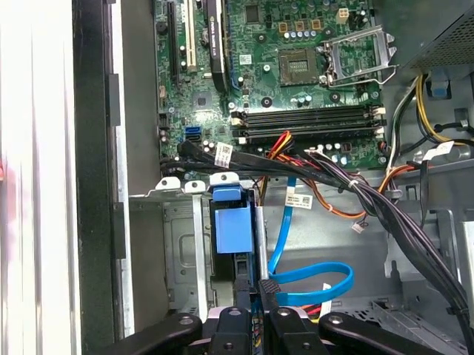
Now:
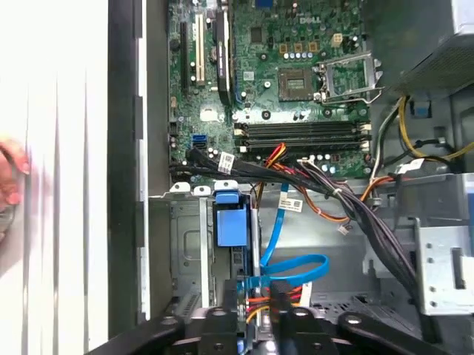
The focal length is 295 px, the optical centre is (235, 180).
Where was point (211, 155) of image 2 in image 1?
[207, 149]
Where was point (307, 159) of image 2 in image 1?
[315, 149]
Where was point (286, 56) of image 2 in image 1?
[286, 36]
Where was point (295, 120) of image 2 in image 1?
[299, 106]
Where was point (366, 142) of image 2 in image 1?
[381, 127]
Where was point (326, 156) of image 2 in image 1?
[336, 145]
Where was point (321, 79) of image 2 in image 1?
[326, 60]
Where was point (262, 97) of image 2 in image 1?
[261, 83]
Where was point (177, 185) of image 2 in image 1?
[164, 180]
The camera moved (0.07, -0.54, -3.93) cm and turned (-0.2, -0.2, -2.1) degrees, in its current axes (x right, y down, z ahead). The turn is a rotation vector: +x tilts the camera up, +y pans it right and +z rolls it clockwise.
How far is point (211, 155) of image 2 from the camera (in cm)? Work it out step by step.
Match in image 1: (207, 149)
Lens distortion: small
Without the rotation = (207, 149) rotated by (0.2, 0.2, 2.1) degrees = (209, 147)
Shift in y = 147 - 155 = -8 px, too small to triangulate
Depth by eye ≈ 35.0 cm
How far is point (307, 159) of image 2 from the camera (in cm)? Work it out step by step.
Match in image 1: (315, 149)
Lens distortion: small
Without the rotation = (315, 149) rotated by (0.2, 0.2, 2.1) degrees = (317, 151)
Shift in x = 317 - 307 = 10 px
Pixels from centre = 317 - 235 = 82 px
Depth = (focal length × move right - pixels from centre × move ahead) / shift = (295 × 0.07 - 82 × (-3.93)) / 10 = (20.65 - (-322.26)) / 10 = 342.91 / 10 = 34.3 cm
